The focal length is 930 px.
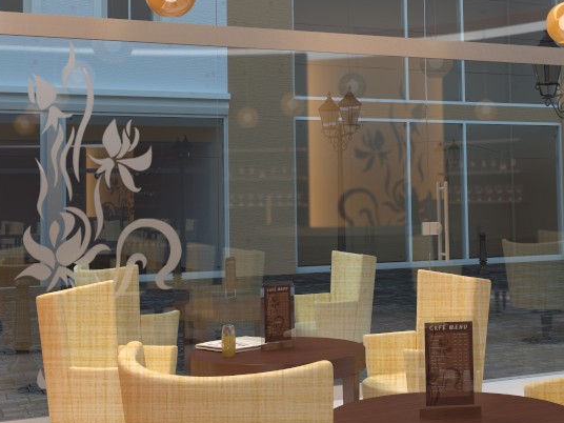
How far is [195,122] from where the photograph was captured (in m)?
6.39

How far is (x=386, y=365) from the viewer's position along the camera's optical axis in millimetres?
5180

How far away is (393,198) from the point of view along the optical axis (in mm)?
6903

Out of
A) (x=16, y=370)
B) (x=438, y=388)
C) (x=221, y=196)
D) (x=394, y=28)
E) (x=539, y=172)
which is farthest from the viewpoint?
(x=539, y=172)

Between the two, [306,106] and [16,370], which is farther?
[306,106]

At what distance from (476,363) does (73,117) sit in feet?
12.4

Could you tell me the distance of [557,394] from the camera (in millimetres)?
3703

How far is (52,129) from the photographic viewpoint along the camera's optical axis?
608 cm

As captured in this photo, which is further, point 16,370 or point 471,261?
point 471,261

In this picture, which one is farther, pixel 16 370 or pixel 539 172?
pixel 539 172

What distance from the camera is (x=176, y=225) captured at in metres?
6.35

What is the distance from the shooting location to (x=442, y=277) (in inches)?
205

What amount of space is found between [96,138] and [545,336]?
3.81 metres

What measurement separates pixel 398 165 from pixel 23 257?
8.87 feet

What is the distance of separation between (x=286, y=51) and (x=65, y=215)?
1.89m

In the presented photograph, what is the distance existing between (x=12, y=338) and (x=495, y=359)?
11.6 ft

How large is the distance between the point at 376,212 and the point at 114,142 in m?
1.96

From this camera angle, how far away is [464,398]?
123 inches

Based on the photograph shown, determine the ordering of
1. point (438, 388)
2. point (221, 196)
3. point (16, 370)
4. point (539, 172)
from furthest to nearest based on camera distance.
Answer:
point (539, 172) → point (221, 196) → point (16, 370) → point (438, 388)

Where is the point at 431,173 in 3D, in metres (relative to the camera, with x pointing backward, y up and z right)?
(-7.02, 0.29, 1.14)

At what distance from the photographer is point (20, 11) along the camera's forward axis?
6.01m

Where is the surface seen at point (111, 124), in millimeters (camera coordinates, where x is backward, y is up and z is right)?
(-6203, 571, -1113)

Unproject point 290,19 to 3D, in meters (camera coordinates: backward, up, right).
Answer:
(-6.63, 1.37, 0.06)
